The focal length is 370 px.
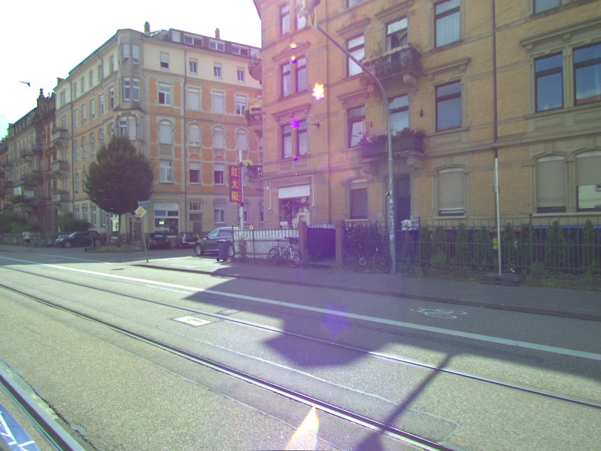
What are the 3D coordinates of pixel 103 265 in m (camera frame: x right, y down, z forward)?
(-9.24, 1.82, 17.39)

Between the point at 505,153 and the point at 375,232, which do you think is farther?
the point at 505,153

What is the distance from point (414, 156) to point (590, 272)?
8892mm

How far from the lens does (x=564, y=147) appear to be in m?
13.5

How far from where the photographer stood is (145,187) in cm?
3063

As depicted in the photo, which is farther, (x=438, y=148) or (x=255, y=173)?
(x=255, y=173)

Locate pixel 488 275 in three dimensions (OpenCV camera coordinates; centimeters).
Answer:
(466, 120, 940)

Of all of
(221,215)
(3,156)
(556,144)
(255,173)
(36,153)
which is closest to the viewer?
(556,144)

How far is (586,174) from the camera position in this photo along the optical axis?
13240 mm

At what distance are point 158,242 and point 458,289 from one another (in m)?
26.7

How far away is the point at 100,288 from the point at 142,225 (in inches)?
1112

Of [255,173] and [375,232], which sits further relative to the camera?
[255,173]

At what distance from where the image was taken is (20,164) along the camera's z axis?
59748 mm

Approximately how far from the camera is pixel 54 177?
4875 cm

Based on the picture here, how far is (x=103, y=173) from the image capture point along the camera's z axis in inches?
1126

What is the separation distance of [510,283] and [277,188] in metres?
15.4

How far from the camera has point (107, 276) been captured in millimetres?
12658

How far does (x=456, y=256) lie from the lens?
1174 centimetres

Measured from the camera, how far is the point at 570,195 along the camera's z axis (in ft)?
43.9

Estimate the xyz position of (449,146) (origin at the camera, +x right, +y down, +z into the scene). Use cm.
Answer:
(635, -329, 1615)

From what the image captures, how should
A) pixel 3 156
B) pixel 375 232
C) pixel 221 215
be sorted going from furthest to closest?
pixel 3 156, pixel 221 215, pixel 375 232

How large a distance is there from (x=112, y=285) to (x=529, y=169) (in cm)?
1472

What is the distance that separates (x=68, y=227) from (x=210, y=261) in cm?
2584
